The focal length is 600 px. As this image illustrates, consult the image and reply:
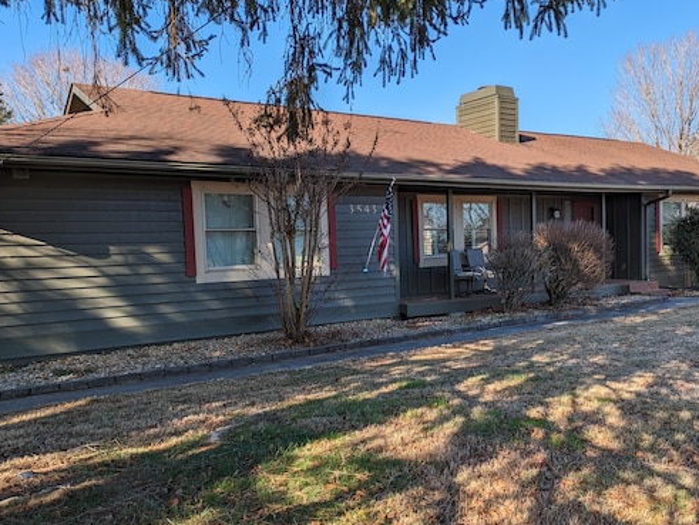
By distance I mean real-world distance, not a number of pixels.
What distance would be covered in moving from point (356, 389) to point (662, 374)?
2.69 metres

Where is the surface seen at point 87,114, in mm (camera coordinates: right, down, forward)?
(-4340, -2449, 10199)

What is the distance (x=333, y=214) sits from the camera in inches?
392

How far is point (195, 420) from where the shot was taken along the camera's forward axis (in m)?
4.36

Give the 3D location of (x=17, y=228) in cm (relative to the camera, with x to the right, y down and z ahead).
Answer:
(-412, -42, 762)

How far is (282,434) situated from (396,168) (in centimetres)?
753

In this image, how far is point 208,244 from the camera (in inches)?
357

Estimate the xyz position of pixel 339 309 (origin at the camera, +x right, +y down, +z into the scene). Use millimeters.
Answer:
(-163, 795, 10037)

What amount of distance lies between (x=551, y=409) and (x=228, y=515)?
8.03 ft

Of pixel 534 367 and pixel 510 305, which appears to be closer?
pixel 534 367

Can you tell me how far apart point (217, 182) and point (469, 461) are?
6792mm

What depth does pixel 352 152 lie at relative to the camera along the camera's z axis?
436 inches

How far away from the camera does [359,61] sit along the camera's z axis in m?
5.15

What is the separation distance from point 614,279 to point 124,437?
13.4 m

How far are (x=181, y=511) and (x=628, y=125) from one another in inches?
1406

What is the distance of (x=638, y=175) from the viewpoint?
14.9m

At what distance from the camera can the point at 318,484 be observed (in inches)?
118

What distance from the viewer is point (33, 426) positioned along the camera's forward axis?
15.1 feet

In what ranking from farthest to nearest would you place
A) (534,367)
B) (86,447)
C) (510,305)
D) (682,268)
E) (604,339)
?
1. (682,268)
2. (510,305)
3. (604,339)
4. (534,367)
5. (86,447)

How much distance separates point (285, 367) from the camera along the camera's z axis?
695cm

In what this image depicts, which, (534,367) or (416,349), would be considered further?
(416,349)

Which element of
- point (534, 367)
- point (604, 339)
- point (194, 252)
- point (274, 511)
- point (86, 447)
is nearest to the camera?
point (274, 511)

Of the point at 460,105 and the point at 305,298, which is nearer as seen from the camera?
the point at 305,298
